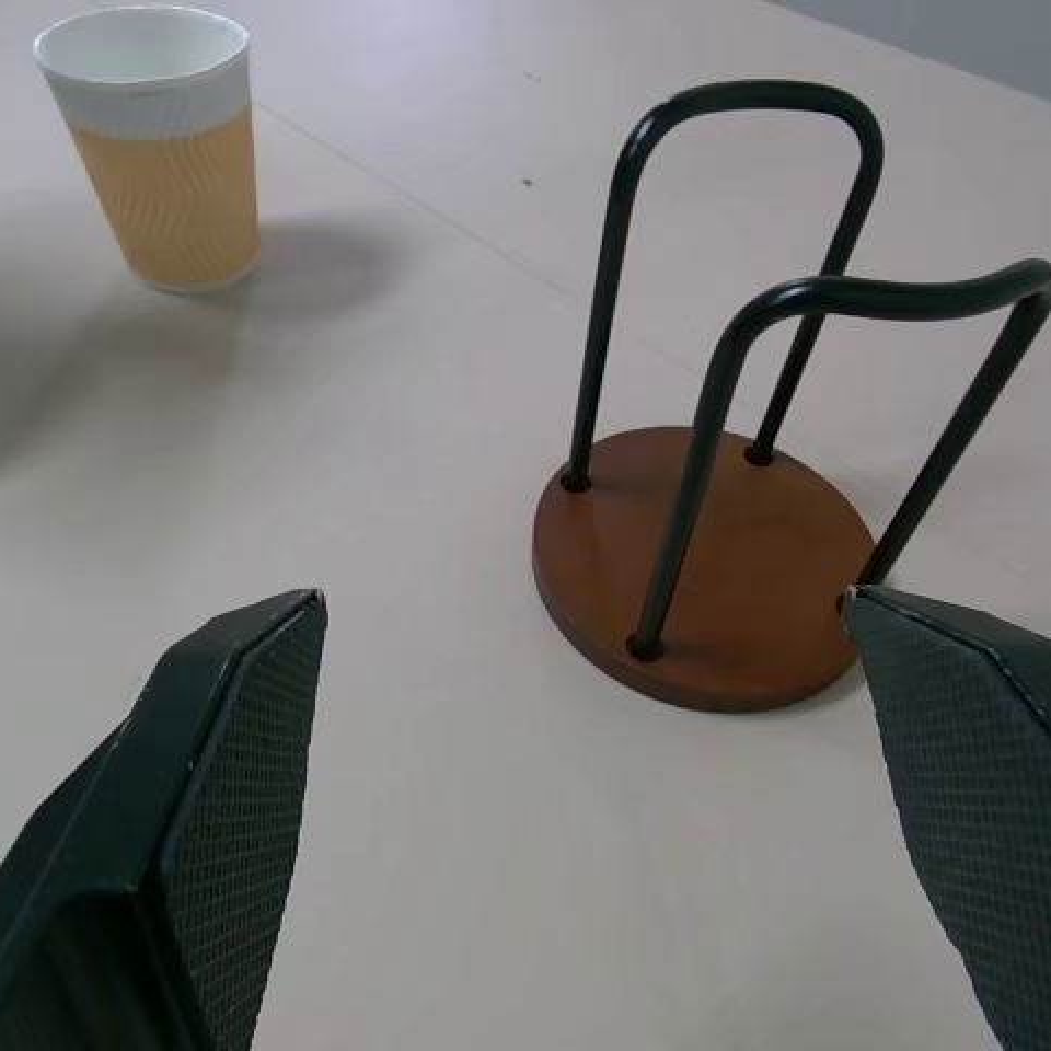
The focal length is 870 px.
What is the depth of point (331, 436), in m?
0.30
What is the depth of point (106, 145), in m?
0.30
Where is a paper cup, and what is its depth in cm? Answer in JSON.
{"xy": [171, 206], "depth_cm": 32.2}
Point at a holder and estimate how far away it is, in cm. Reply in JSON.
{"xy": [736, 633], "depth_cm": 23.7}
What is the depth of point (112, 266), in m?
0.36
